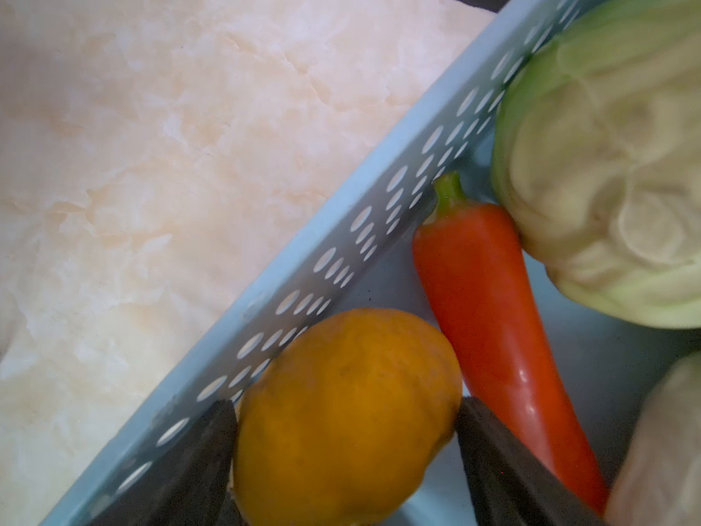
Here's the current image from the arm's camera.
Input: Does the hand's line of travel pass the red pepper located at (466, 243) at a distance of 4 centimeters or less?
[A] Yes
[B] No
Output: B
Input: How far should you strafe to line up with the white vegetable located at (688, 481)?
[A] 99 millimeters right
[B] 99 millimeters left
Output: A
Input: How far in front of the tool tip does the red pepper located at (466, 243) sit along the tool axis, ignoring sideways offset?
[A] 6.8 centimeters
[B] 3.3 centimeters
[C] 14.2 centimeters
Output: B
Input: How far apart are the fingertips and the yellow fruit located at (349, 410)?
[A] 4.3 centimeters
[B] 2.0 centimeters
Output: B
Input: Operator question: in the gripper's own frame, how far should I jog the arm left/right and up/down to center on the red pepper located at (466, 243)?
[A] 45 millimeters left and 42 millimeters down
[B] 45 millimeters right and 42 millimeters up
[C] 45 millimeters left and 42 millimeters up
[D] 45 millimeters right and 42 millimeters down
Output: B
